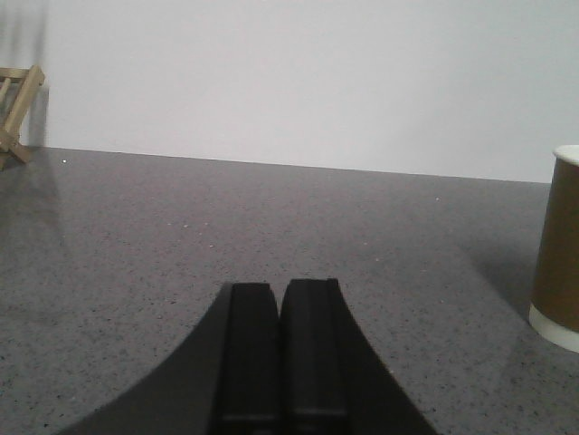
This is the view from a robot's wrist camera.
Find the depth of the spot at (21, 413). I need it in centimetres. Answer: 23
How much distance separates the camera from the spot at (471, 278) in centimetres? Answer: 40
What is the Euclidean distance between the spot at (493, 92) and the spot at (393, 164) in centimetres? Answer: 18
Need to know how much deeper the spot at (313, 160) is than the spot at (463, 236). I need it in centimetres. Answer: 22
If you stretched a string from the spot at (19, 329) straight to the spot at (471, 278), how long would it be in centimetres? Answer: 36
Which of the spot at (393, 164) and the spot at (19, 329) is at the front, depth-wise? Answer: spot at (19, 329)
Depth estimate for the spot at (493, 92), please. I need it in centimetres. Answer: 68
